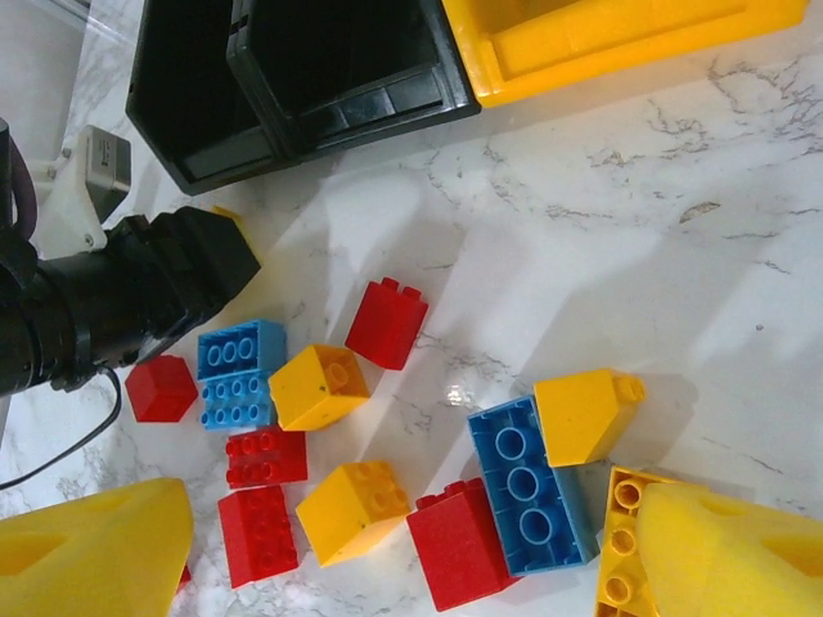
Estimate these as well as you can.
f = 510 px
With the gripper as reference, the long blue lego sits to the right.
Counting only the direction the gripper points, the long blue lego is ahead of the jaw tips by 3.4 inches.
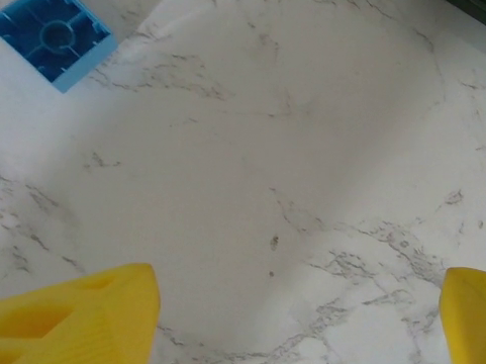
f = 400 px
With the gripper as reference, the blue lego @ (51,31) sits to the left.
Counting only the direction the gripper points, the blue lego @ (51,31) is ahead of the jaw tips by 3.8 inches.
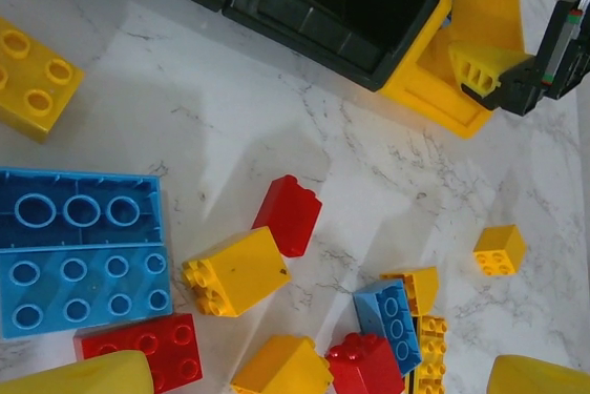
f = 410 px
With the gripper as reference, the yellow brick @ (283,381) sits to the left.
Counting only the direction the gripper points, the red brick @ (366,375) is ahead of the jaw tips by 4.3 inches.
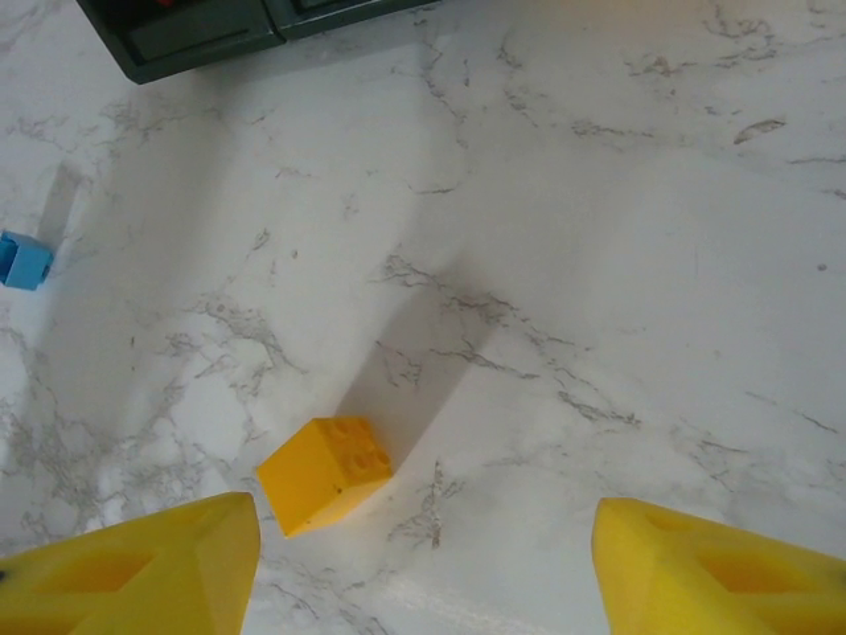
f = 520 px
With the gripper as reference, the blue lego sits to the left.
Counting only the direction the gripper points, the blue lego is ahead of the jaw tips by 10.7 inches.
